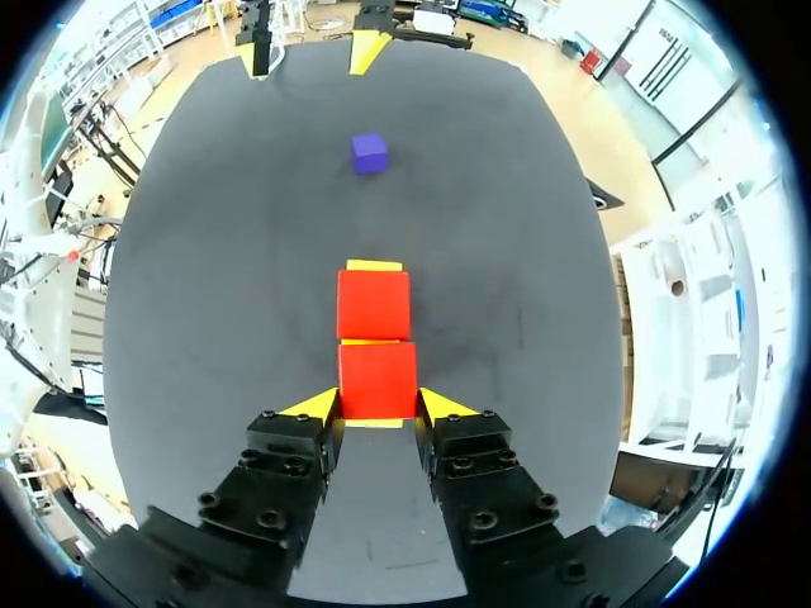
[request] Should the photographer's focus distance for the purple cube at x=370, y=152 be set nearer or farther compared with that for the red cube at x=375, y=373?
[reply] farther
[request] Which would a lidar pulse from the camera bounce back from later: the red cube at x=375, y=373 or the purple cube at x=370, y=152?
[reply] the purple cube
